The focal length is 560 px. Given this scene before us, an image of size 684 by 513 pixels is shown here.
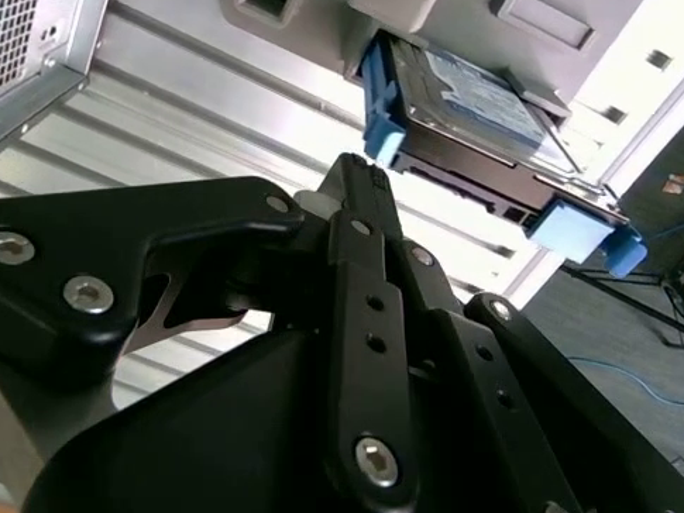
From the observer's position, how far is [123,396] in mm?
512

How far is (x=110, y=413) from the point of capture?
0.073m

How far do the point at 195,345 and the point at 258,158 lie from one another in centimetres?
18.8

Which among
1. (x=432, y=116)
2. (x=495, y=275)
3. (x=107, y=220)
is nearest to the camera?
(x=107, y=220)

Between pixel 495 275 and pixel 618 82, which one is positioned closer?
pixel 618 82

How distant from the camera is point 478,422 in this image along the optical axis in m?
0.082

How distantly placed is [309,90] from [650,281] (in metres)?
1.341

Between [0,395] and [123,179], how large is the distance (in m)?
0.347

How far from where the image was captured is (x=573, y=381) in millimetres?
107

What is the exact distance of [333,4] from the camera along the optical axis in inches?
12.41

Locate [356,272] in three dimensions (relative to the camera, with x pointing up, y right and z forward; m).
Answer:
(-0.003, 0.002, 0.100)

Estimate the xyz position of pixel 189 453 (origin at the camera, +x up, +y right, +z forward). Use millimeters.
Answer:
(-22, -17, 64)

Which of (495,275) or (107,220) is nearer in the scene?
(107,220)

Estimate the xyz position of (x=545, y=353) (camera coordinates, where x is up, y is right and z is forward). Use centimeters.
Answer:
(-1.9, 4.0, 11.2)

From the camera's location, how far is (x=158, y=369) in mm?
495

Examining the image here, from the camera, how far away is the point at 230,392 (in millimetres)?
74

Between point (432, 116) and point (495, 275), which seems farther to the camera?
point (495, 275)

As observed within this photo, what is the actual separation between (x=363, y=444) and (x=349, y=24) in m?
0.299

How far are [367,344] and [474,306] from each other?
43 mm

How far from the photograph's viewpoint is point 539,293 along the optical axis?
1.485m

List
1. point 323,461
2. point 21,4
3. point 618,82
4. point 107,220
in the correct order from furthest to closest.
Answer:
point 618,82, point 21,4, point 107,220, point 323,461

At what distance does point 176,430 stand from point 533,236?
0.187m

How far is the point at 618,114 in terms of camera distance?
0.360 meters
